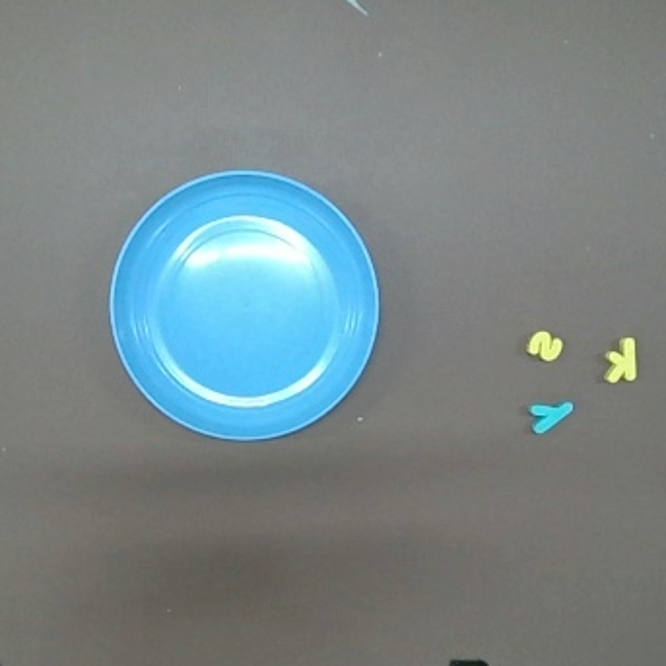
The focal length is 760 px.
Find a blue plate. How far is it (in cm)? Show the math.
Position in the image: (245, 282)
Endpoints: (244, 171), (244, 439)
Size in the image = 439 - 171 = 268 px
Actual size: about 19.7 cm
Distance = focal length * actual size / size in the image = 760 * 19.7 / 268 = 55.9 cm
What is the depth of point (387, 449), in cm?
59.2
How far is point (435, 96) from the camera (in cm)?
55.8
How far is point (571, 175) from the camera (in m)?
0.566
